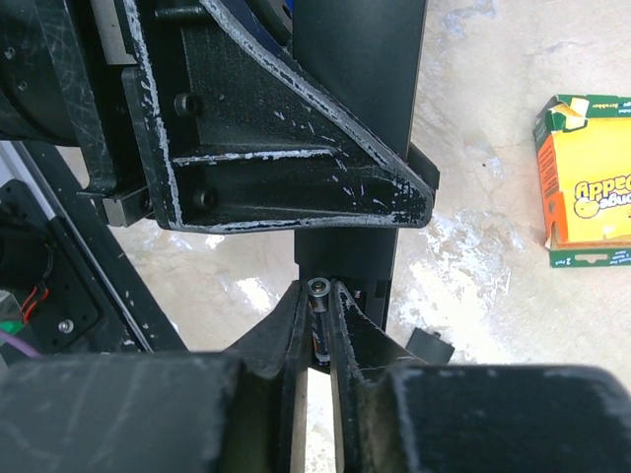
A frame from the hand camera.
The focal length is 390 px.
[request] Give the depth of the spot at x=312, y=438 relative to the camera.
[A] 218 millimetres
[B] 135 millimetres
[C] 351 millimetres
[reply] C
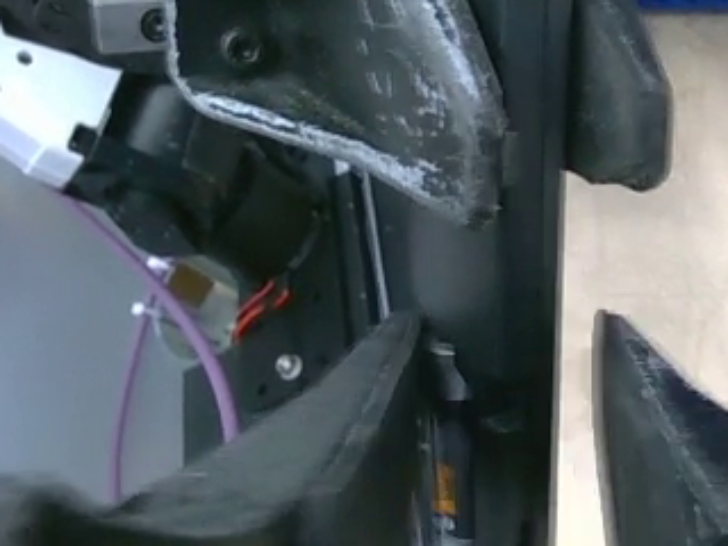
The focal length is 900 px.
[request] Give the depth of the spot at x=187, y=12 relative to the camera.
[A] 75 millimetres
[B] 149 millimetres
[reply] B
